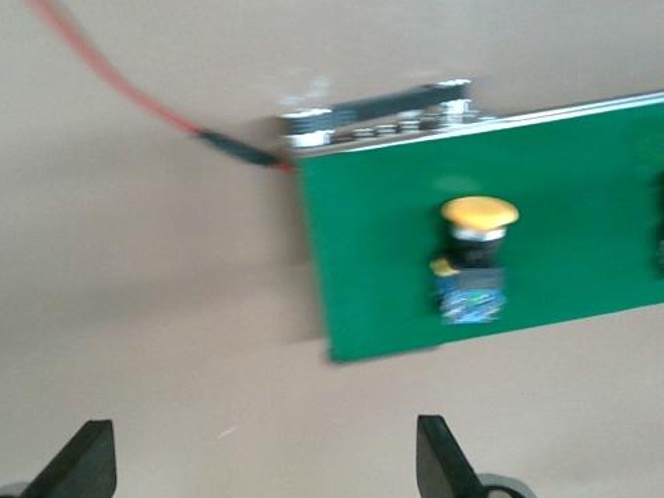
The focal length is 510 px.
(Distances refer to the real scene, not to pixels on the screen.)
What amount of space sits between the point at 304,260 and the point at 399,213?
4.23 inches

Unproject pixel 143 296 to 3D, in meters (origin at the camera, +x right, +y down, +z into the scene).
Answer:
(-0.151, 0.038, 0.402)

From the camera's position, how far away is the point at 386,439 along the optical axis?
19.33 inches

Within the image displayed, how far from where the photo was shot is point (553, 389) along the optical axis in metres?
0.495

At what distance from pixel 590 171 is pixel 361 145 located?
15.1 cm

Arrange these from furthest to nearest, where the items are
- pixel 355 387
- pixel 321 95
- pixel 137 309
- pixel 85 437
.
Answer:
1. pixel 355 387
2. pixel 137 309
3. pixel 321 95
4. pixel 85 437

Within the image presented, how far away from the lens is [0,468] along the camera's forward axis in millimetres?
445

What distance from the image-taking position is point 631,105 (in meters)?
0.325

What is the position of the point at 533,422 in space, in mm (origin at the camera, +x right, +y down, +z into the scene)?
(194, 166, 508)

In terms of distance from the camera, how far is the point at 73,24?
1.059ft

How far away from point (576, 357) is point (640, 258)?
0.504 feet

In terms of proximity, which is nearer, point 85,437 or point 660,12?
point 85,437

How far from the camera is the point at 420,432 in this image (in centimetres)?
14.5

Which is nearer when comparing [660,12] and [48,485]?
[48,485]

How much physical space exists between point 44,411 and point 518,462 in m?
0.450

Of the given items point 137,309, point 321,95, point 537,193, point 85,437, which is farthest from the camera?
point 137,309

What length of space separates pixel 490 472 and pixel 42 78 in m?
0.526

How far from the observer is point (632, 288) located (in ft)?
1.220

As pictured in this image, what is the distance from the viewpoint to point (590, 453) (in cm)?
53.3

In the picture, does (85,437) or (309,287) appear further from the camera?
(309,287)

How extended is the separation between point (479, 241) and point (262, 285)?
175 mm

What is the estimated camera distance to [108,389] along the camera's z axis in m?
0.430

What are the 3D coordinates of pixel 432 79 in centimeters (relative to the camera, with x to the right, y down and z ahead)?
(7.2, -12.2, 37.1)
